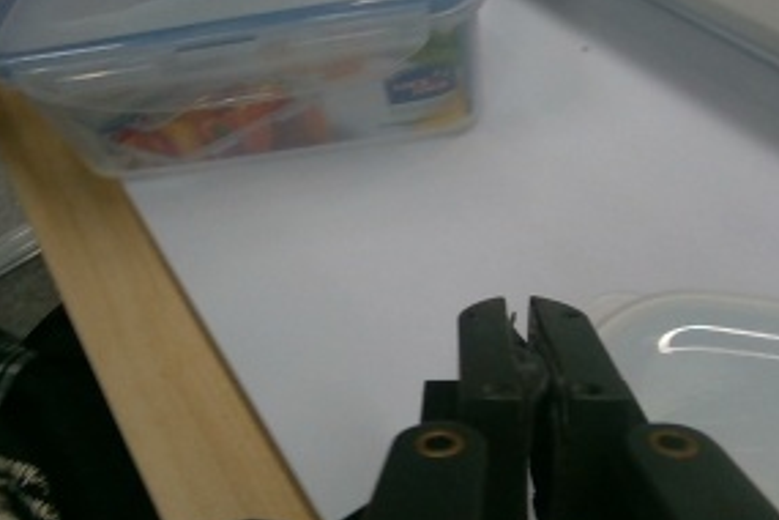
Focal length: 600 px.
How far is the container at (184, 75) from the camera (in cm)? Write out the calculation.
Real size: about 17.6 cm
Edge pixels: (4, 80), (474, 80)
Apparent size = 474 - 4 = 470 px
Depth = focal length * real size / apparent size = 600 * 17.6 / 470 = 22.5 cm
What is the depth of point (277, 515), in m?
0.188
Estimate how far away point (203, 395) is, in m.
0.213
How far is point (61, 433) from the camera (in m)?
0.280
